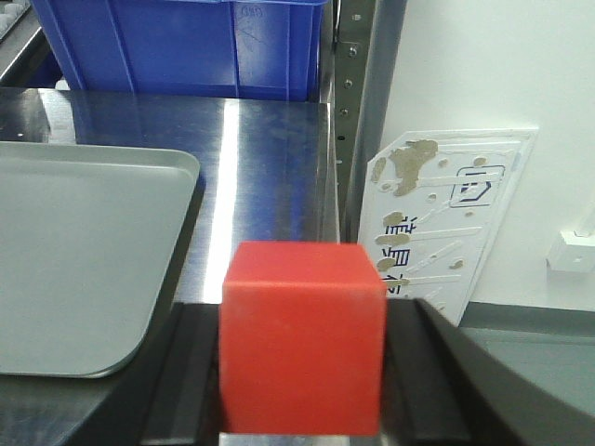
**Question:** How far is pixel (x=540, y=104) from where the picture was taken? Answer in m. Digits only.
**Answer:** 0.807

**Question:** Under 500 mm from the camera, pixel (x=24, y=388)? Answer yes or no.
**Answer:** yes

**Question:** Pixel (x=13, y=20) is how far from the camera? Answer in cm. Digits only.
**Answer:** 73.0

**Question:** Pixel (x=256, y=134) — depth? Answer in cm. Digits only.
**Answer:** 51.6

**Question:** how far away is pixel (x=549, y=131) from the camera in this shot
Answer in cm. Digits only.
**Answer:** 84.4

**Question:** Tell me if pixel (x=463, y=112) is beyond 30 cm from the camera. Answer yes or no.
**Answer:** yes

